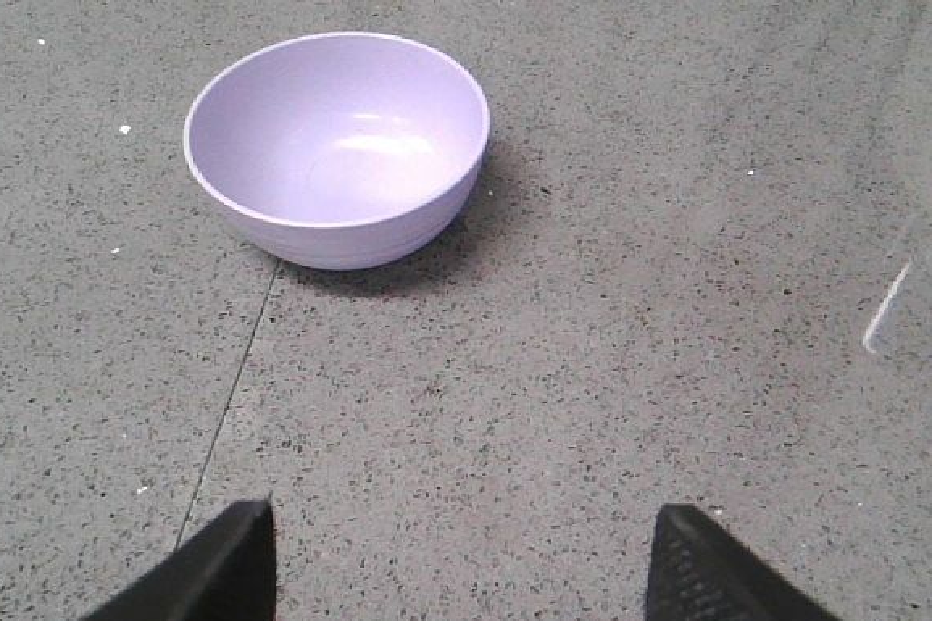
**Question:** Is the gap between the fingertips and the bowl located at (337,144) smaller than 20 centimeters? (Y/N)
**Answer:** N.

